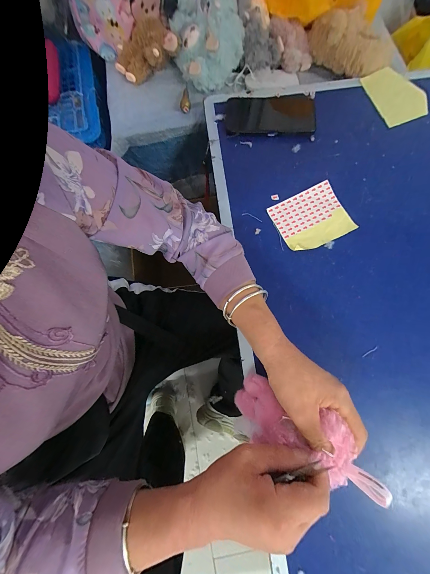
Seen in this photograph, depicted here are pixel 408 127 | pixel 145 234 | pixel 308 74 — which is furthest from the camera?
pixel 308 74

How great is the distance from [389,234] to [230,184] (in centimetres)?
28.3

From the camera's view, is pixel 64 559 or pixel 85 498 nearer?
pixel 64 559

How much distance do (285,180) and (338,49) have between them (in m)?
0.308

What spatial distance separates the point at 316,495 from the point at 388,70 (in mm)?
679

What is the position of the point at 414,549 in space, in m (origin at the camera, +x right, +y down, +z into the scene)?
(0.248, 0.326, 0.279)

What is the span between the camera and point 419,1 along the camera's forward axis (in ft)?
2.798

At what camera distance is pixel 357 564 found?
0.275 metres

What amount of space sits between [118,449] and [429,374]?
564 millimetres

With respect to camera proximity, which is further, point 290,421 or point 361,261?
point 361,261

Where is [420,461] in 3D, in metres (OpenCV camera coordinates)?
(0.275, 0.233, 0.300)

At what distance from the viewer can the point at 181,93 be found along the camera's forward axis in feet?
1.503

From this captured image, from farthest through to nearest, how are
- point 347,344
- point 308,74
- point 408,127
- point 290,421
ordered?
point 308,74 > point 408,127 > point 347,344 > point 290,421

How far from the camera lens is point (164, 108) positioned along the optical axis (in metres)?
0.460

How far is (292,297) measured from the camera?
356 millimetres

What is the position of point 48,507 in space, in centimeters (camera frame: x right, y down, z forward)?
(-18.3, 24.4, 24.8)

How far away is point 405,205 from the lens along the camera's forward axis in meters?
0.393

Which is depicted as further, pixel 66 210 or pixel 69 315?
pixel 69 315

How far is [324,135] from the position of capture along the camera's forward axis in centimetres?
42.7

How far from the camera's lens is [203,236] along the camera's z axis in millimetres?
316

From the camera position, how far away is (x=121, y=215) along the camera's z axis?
9.63 inches

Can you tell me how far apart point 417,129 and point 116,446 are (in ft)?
2.821

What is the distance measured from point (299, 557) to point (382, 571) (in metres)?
0.102
